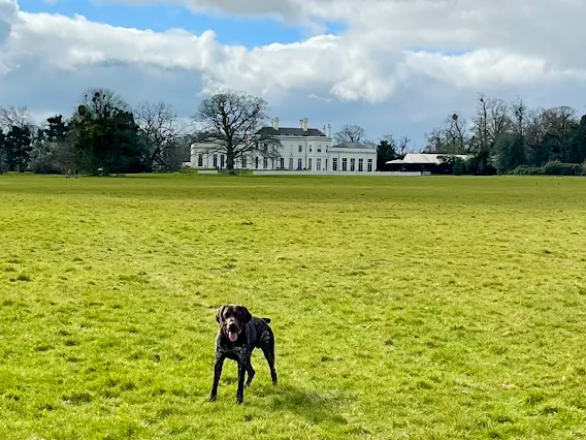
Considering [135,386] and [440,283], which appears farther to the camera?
[440,283]

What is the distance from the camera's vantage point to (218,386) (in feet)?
24.2

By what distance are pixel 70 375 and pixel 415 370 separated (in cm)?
398

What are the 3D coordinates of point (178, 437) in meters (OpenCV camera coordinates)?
(-0.99, 1.88, 6.00)

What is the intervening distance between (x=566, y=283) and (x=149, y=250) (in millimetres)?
10612

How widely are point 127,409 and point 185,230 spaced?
56.4 ft

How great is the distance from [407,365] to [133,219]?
66.3ft

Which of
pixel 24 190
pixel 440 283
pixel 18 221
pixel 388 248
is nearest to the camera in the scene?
pixel 440 283

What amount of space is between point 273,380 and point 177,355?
1.81 meters

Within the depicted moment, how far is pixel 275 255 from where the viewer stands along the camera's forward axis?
18.5m

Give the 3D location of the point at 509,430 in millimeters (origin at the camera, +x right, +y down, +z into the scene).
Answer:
(1960, 1904, 6341)

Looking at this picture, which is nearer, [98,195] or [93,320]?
[93,320]

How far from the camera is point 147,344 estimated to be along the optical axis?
30.3 feet

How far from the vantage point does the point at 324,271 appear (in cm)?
1620

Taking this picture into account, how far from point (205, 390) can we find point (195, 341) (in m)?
2.22

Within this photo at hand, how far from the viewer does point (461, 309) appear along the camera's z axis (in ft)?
39.7

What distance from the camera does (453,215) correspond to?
104ft

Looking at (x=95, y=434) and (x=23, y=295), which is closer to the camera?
(x=95, y=434)

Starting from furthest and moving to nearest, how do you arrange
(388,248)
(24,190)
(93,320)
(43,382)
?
(24,190) → (388,248) → (93,320) → (43,382)

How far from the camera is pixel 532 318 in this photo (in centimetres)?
1140

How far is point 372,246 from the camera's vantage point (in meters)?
20.5

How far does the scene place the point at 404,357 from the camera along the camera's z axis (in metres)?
8.98

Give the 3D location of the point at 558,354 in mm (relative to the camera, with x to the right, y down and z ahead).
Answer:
(3472, 1760, 9152)
